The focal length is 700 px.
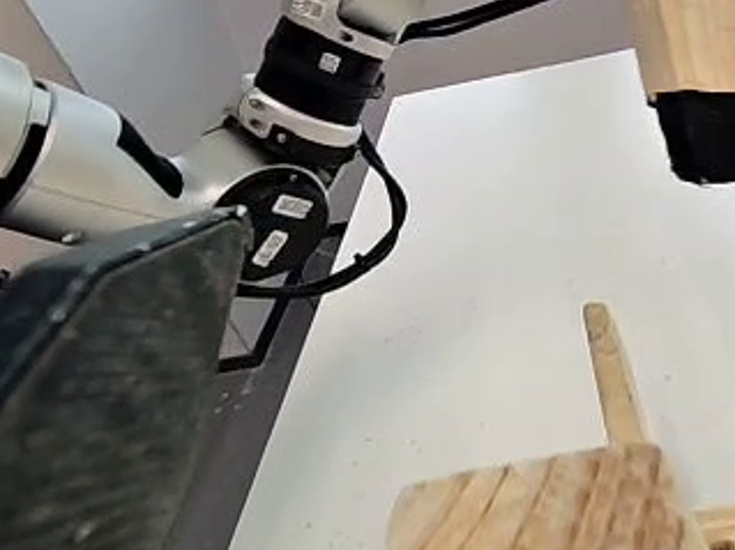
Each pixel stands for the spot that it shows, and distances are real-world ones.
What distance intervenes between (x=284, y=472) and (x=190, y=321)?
36.5 centimetres

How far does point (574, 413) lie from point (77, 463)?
1.202ft

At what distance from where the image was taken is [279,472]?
0.438 metres

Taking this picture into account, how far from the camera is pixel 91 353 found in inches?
2.81

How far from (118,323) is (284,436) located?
1.319ft

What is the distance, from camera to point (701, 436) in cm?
35.5

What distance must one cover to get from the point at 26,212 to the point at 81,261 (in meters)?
0.282

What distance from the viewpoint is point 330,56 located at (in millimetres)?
348

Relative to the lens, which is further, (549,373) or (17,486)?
(549,373)

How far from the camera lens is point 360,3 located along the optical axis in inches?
12.92

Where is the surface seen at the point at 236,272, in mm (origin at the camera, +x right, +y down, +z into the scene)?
(-18, -1, 103)

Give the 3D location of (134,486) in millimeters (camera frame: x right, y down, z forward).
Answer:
(-23, 21, 79)

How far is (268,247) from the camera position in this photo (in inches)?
15.16

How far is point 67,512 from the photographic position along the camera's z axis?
2.75 inches

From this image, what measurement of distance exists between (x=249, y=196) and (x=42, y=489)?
1.025 feet

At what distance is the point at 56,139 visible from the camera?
12.82 inches

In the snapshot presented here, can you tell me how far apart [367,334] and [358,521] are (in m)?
0.167

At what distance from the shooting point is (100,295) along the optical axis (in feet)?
0.236

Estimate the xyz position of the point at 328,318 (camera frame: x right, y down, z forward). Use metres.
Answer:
(-0.029, 0.033, 0.569)
